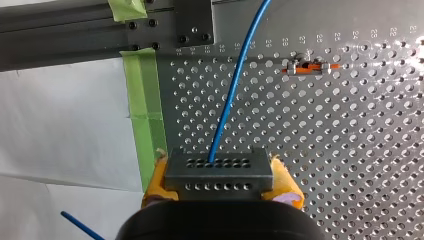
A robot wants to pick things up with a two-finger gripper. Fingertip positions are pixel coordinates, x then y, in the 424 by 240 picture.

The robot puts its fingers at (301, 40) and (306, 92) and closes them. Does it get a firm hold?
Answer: Yes

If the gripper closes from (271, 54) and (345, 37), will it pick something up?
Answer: No

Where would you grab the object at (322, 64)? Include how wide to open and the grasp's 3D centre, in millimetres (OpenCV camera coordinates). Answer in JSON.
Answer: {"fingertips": [[308, 46], [308, 85]], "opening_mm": 32, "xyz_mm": [79, -52, 251]}

